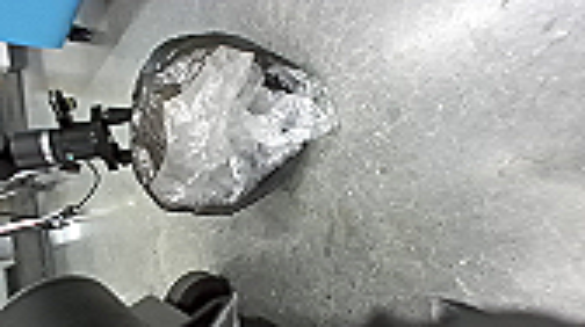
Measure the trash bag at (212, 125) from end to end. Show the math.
Physical span ≈ 28.2 cm
Edge pixels: (134, 125), (332, 125)
Apparent span = 332 - 134 = 198 px
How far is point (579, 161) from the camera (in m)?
0.30
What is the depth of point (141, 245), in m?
1.04
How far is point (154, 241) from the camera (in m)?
0.96
